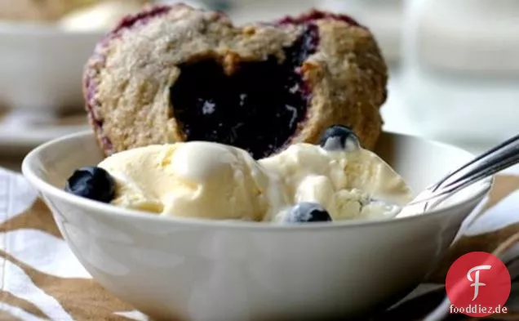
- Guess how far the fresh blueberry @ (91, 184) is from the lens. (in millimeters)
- The z-distance from the camera to the fresh blueberry @ (91, 184) is 405 mm.
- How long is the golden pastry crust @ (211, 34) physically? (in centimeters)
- Taking its longest dimension, the golden pastry crust @ (211, 34) measures about 10.5 cm.
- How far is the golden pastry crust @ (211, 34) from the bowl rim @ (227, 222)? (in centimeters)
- The distance from the golden pastry crust @ (211, 34) to the bowl rim @ (227, 222) is 14.0 cm.
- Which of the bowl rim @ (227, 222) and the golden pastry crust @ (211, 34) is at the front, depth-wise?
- In the depth comparison of the bowl rim @ (227, 222) and the golden pastry crust @ (211, 34), the closer one is the bowl rim.
